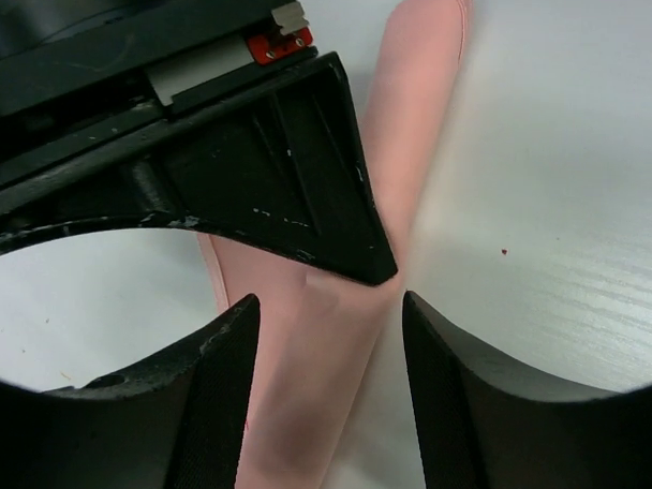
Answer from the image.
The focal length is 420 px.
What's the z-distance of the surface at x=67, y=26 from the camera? The camera is 100 millimetres from the surface at x=67, y=26.
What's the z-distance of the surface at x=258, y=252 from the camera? The camera is 213 millimetres from the surface at x=258, y=252.
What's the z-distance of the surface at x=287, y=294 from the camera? The camera is 199 millimetres from the surface at x=287, y=294.
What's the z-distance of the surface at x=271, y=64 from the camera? The camera is 118 millimetres from the surface at x=271, y=64.
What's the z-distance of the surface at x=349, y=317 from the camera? The camera is 161 millimetres from the surface at x=349, y=317.
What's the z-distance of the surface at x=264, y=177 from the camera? The camera is 126 millimetres from the surface at x=264, y=177.
